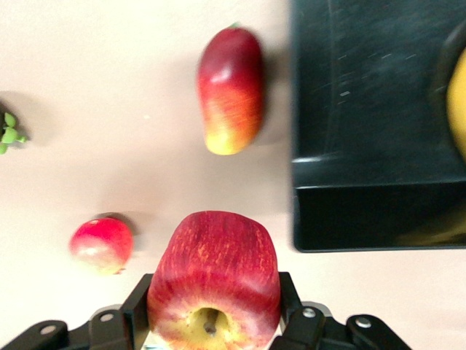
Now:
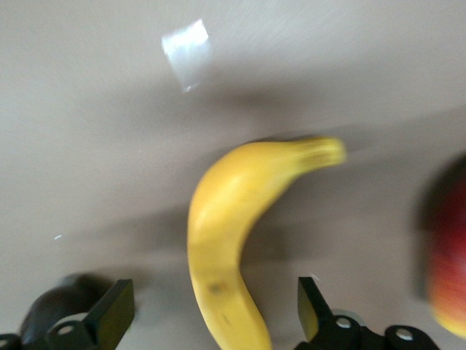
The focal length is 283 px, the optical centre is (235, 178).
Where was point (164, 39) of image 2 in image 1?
out of view
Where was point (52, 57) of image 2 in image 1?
out of view
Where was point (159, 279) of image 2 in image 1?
[43, 107]
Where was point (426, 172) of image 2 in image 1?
[205, 44]
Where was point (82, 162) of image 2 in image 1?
out of view
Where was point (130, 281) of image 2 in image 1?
on the gripper
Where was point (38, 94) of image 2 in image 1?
out of view
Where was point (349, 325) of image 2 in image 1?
on the gripper
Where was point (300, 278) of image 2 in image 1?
on the gripper
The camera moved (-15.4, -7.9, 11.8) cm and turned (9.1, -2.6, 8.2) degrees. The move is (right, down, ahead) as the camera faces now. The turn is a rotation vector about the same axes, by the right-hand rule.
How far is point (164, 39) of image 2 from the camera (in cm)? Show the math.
Same point in image 1: out of view, so can't triangulate
Depth ≈ 15.6 cm
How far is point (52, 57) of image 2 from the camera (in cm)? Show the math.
Same point in image 1: out of view, so can't triangulate
Depth ≈ 16.2 cm
